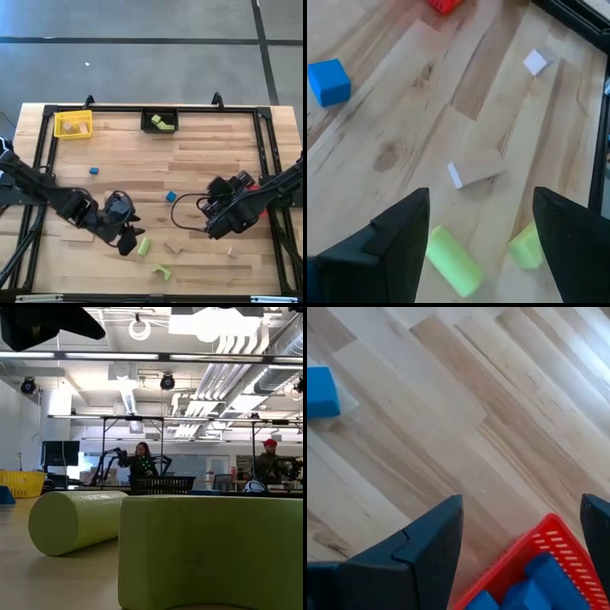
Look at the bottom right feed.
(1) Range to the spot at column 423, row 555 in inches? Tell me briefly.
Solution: Maybe 2.6 inches.
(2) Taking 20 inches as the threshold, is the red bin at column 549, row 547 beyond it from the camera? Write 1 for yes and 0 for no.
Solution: 0
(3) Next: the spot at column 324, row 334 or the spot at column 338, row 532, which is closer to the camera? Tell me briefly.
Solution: That's the spot at column 338, row 532.
